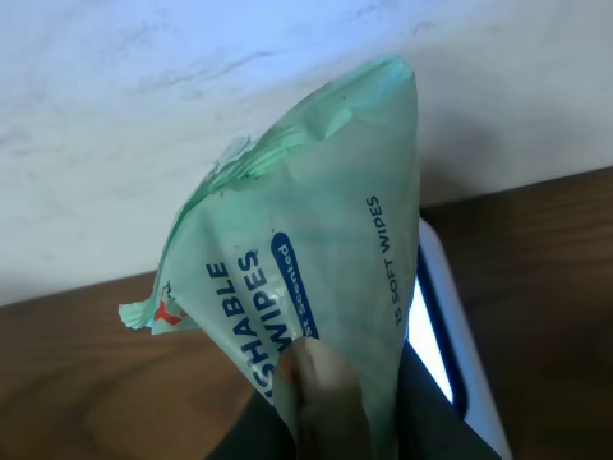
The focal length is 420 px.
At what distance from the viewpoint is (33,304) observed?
37.0 cm

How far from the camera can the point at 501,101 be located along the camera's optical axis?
7.76 inches

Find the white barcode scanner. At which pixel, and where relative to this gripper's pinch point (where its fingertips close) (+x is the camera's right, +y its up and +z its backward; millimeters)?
[443,335], offset (45, -5, -57)

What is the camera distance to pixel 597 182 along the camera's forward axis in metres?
0.238

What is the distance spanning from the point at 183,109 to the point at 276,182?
148mm

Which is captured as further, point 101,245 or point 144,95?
point 101,245

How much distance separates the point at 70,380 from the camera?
0.311 m

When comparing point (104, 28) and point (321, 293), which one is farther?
point (104, 28)

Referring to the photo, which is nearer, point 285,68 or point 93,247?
point 285,68

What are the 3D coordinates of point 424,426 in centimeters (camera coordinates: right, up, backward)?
(1.8, -3.0, -6.2)

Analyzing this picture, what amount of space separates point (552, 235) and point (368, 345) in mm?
208

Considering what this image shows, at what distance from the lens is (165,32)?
0.170 meters

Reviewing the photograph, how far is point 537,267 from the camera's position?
0.745 ft

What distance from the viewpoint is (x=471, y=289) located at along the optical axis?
0.771ft

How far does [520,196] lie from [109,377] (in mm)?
304

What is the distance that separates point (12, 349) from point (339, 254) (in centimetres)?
38.0

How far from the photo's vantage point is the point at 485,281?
9.21 inches

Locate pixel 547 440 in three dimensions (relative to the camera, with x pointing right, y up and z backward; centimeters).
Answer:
(11.3, -9.8, -18.5)
